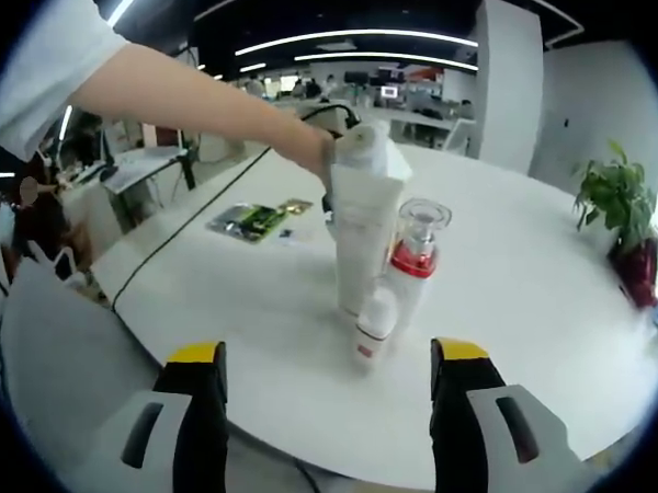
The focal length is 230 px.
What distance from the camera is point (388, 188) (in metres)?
0.160

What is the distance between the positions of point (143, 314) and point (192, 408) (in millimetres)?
337

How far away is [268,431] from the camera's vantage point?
0.559 ft

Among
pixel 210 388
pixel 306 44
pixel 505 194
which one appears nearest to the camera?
pixel 210 388

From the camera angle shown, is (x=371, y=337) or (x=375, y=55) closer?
(x=371, y=337)

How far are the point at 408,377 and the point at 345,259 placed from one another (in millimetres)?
151

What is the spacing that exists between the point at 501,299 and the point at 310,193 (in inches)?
19.03

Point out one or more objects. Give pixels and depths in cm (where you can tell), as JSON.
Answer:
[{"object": "tube", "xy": [365, 236], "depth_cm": 18.7}, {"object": "jar", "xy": [418, 264], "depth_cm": 17.1}, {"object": "potted plant", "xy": [615, 201]}, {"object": "bench", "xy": [552, 307]}]

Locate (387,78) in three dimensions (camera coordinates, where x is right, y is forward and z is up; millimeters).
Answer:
(1211, 3739, 3450)

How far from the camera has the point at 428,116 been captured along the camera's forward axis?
8.180 ft

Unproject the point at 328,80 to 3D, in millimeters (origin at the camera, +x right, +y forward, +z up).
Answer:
(-10, 3998, 3510)

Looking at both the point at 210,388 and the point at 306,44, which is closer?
the point at 210,388

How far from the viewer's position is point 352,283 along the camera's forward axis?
222mm

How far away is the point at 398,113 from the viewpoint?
2566 mm

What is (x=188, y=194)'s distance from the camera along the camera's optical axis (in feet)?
2.051

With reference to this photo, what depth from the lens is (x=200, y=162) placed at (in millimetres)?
3189

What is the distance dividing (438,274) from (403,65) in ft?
16.763

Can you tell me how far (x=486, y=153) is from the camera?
2113 millimetres
